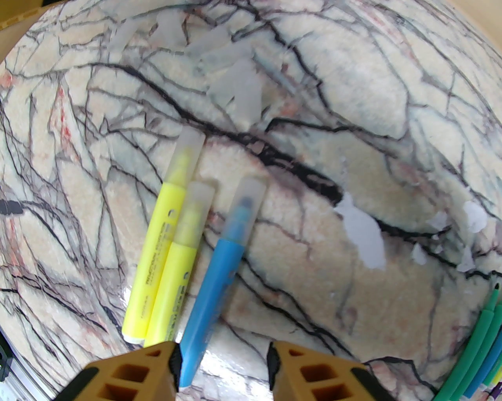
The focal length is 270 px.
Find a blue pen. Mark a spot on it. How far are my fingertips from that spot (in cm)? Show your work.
Where the fingertips would meet: at (231, 333), depth ≈ 9.0 cm
Blue pen: at (248, 198), depth ≈ 14.8 cm
Forward = object depth − fingertip depth = 14.8 − 9.0 = 5.8 cm
Right of the fingertips ≈ 1.0 cm
Down from the fingertips ≈ -5.1 cm
Total distance = √(forward² + right² + down²) = √(5.8² + 1.0² + (-5.1)²) = 7.8 cm
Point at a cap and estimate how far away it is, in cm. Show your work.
Location: (197, 201)
Edge pixels: (185, 245), (203, 183)
Apparent size = √((203 − 185)² + (245 − 183)²) = 65 px
Actual size ≈ 3.6 cm
Distance from the camera = focal length × actual size ÷ apparent size = 270 × 3.6 ÷ 65 = 15.0 cm
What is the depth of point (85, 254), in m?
0.157
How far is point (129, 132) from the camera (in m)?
0.170
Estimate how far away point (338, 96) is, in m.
0.157
